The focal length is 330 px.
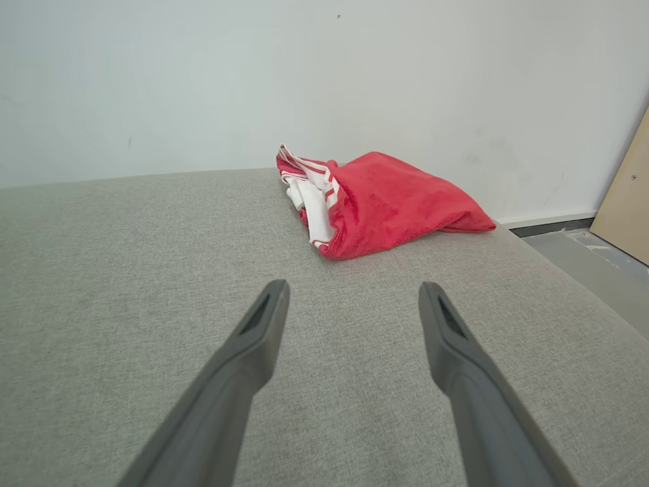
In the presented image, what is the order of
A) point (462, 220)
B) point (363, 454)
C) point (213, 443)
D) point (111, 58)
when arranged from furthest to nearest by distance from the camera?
point (111, 58) → point (462, 220) → point (363, 454) → point (213, 443)

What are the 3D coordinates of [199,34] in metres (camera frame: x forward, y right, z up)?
(0.539, -0.199, 0.333)

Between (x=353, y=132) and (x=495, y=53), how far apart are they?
1.104 feet

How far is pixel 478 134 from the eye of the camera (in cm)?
74.0

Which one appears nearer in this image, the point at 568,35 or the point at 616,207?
the point at 568,35

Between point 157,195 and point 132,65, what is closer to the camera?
point 157,195

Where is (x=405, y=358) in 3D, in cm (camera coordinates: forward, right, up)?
(20.9, 5.2, -7.4)

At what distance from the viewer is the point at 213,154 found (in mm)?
641

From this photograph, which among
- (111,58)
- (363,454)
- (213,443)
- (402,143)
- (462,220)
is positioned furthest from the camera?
(402,143)

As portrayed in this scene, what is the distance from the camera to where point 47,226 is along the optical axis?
0.314 meters

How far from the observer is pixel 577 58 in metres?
0.675

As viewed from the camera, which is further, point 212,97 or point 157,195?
point 212,97

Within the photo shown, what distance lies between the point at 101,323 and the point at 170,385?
0.068 meters

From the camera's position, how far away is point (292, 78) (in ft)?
1.965

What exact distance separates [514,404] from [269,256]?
0.232 metres

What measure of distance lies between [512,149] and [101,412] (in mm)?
899

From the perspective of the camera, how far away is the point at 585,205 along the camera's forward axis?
0.967 meters

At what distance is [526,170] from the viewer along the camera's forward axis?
0.833m

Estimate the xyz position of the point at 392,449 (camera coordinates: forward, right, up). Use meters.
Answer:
(0.170, 0.035, -0.107)

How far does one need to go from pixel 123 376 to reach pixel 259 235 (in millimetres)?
145

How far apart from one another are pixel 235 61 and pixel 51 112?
301mm

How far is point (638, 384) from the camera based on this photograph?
19.9 cm

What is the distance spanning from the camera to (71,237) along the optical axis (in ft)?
0.967
